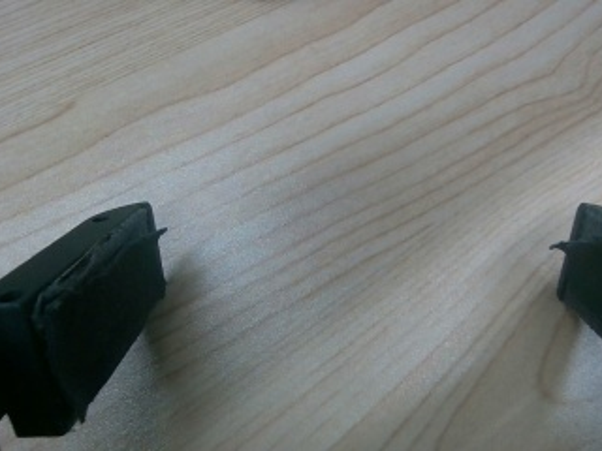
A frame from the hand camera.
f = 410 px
distance between the spot at pixel (2, 245) and the spot at pixel (518, 188) (m)	0.13
distance between the spot at pixel (268, 431) and the spot at pixel (601, 170) (m)	0.11
the spot at pixel (217, 282) distance from the spot at pixel (74, 290) (m)	0.04
camera depth of the spot at pixel (268, 431) (m)	0.09
camera-to-spot at pixel (217, 282) distance (m)	0.10
the spot at pixel (601, 170) observed depth (m)	0.11
the spot at pixel (518, 188) camera depth (m)	0.11
